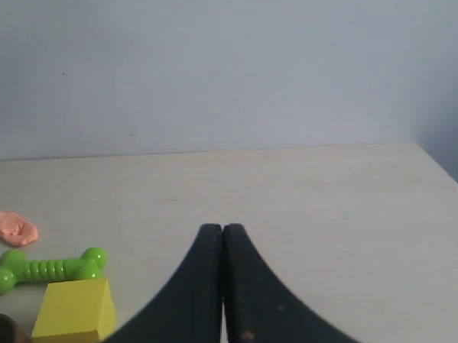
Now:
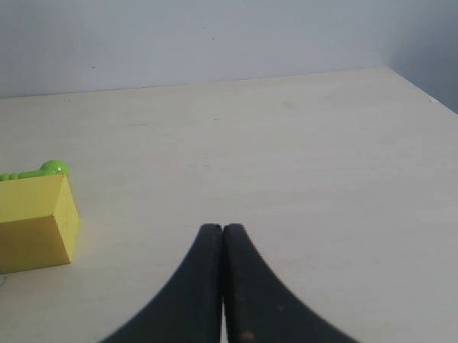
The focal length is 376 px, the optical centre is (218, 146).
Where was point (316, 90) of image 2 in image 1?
[341, 167]
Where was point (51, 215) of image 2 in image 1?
[95, 330]
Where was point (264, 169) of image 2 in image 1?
[288, 265]
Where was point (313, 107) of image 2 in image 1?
[338, 189]
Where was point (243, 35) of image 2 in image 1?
[273, 110]
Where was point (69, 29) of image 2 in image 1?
[111, 102]
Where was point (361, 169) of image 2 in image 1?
[382, 274]
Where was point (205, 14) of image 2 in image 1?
[237, 92]
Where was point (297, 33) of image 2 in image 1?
[325, 110]
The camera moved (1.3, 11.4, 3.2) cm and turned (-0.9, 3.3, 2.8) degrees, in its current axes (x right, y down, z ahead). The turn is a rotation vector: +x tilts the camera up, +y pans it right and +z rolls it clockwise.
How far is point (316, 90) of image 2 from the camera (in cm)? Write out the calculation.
In image 1: (341, 167)
Lens distortion: small
Corrected for the turn = (341, 167) rotated by (0.9, -3.3, -2.8) degrees = (318, 155)
Disparity in y = 155 - 90 = 65 px
Pixels from centre = 155 - 146 = 9 px
Depth = (focal length * move down - pixels from centre * move ahead) / disparity = (376 * 11.4 - 9 * 3.2) / 65 = (4286.4 - 28.8) / 65 = 4257.6 / 65 = 65.5 cm
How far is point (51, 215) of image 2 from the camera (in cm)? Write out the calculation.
In image 1: (95, 330)
Lens distortion: small
Corrected for the turn = (95, 330) rotated by (0.9, -3.3, -2.8) degrees = (81, 333)
Disparity in y = 333 - 215 = 118 px
Pixels from centre = 333 - 146 = 187 px
Depth = (focal length * move down - pixels from centre * move ahead) / disparity = (376 * 11.4 - 187 * 3.2) / 118 = (4286.4 - 598.4) / 118 = 3688 / 118 = 31.3 cm
